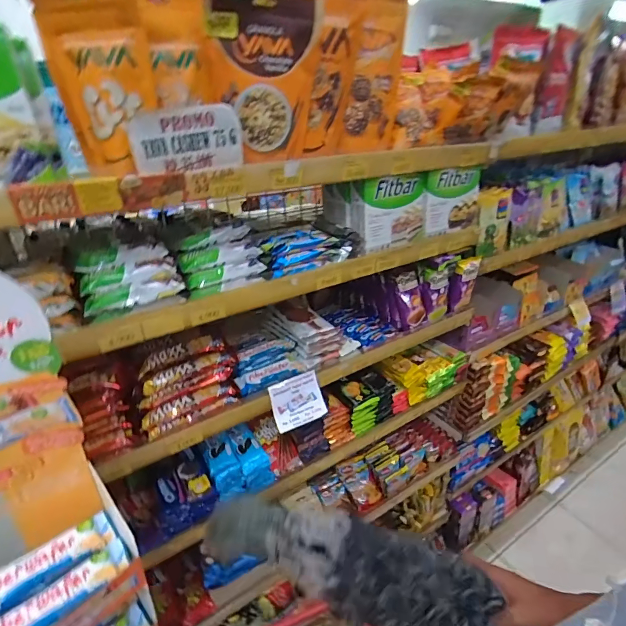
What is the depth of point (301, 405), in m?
0.668
